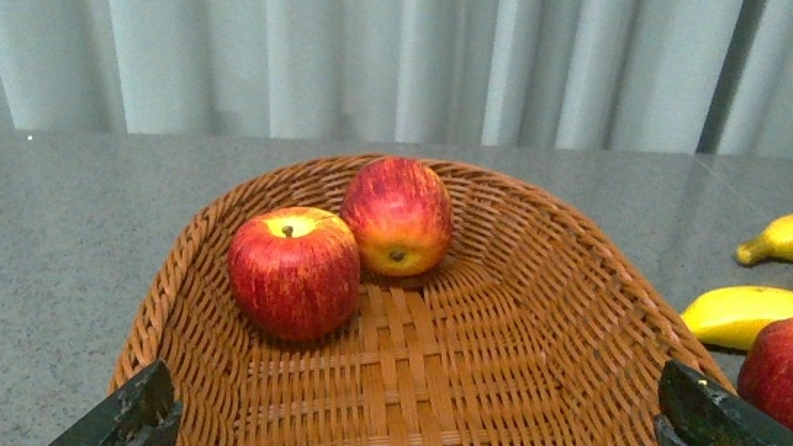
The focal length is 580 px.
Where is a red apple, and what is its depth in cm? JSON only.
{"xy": [293, 261], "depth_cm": 28.7}
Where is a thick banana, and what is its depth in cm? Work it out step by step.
Location: (789, 238)
Opposite edges: (777, 218), (779, 258)
Span in pixels = sqrt((779 - 777)^2 + (258 - 218)^2) = 40 px
Physical span: about 3.1 cm
Depth = focal length * physical span / span in pixels = 580 * 3.1 / 40 = 45.0 cm
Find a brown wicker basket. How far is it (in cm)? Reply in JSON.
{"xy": [459, 439], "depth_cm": 26.7}
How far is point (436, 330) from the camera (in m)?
0.338
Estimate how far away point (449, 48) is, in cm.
62.8
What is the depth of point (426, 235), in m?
0.336
